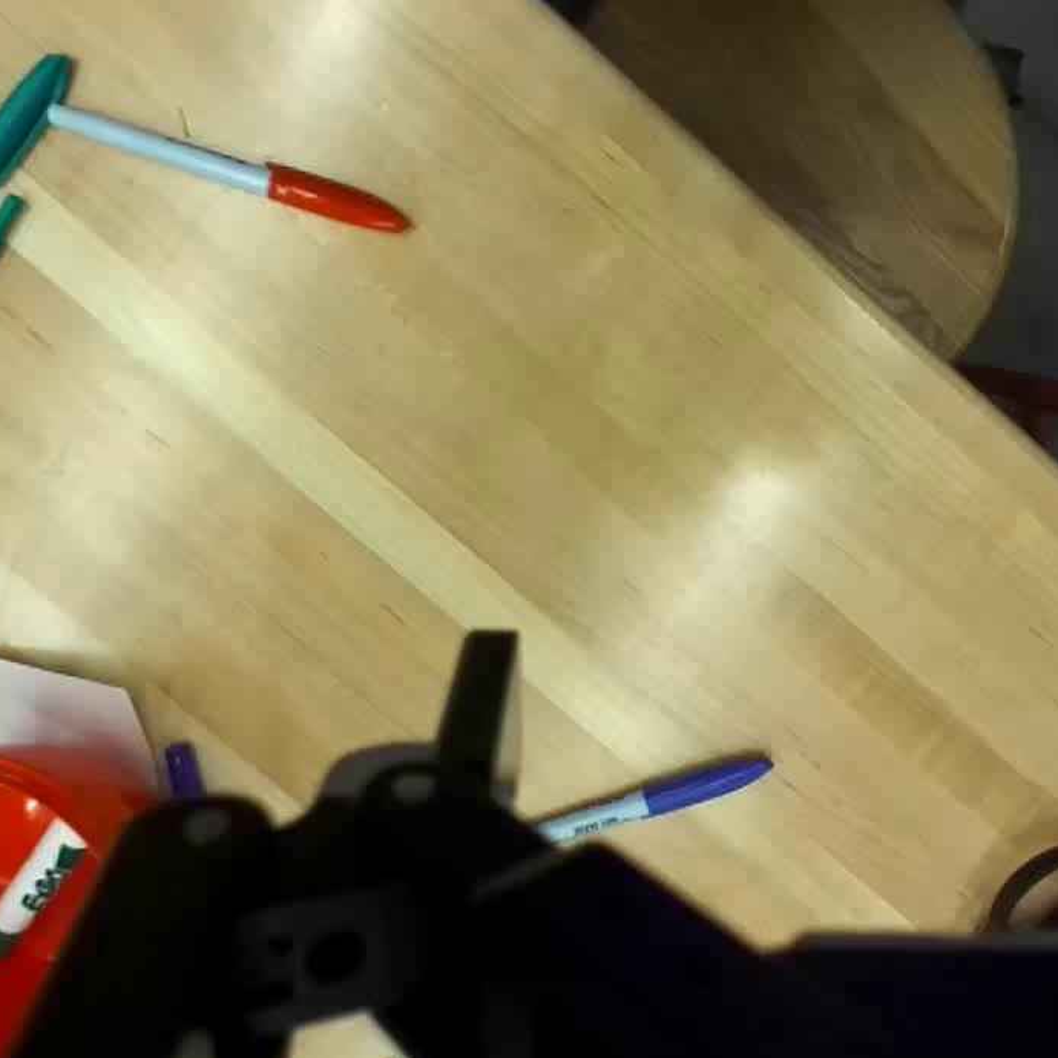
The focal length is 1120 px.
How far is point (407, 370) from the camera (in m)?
0.438
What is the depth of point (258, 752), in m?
0.467
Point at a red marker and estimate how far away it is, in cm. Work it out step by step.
Position in the image: (299, 189)
Endpoints: (48, 110), (412, 225)
Apparent span = √((412 − 48)² + (225 − 110)²) = 382 px
Physical span ≈ 14.3 cm
Distance from the camera = focal length × physical span / apparent span = 1120 × 14.3 / 382 = 41.9 cm
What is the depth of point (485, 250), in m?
0.429
